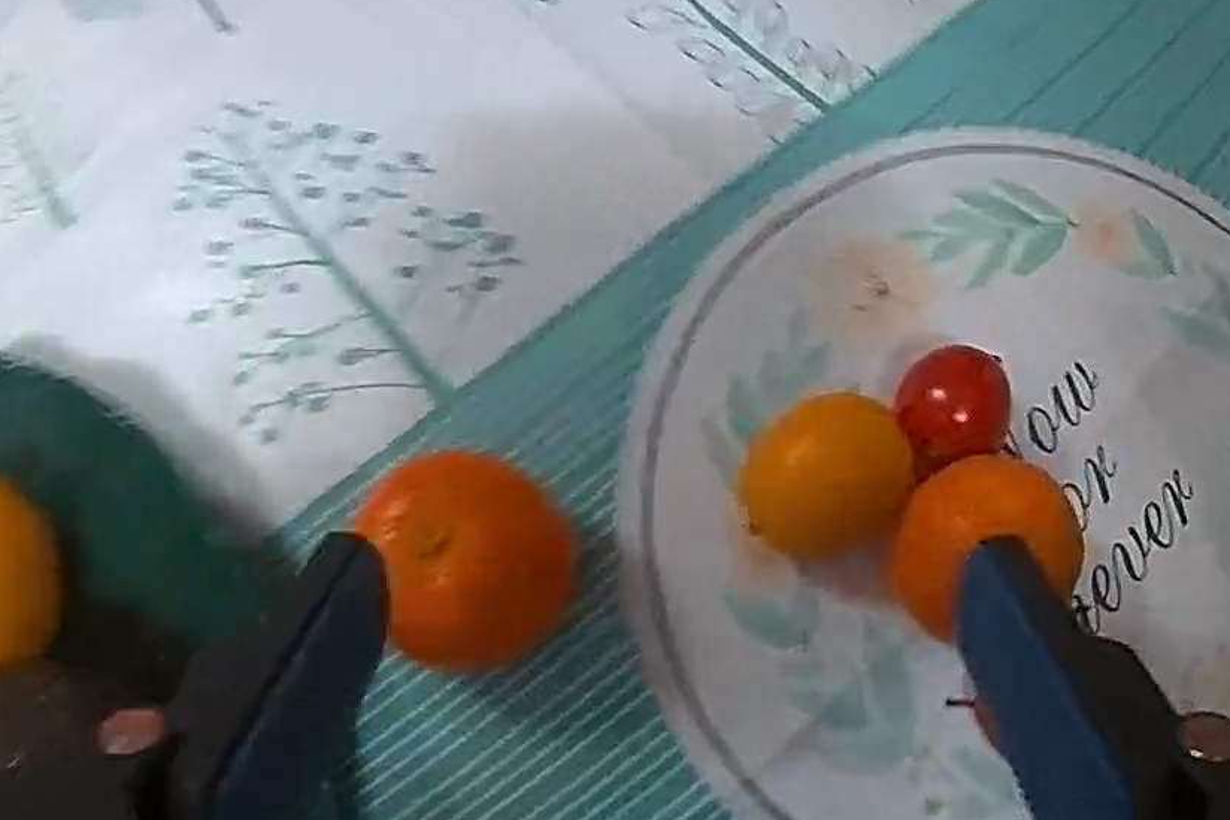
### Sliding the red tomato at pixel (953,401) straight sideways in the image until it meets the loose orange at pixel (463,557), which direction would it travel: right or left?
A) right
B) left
B

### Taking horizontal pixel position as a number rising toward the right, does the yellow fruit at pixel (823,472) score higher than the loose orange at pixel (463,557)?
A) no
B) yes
B

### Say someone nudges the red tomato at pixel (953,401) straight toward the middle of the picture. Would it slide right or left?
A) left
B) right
A

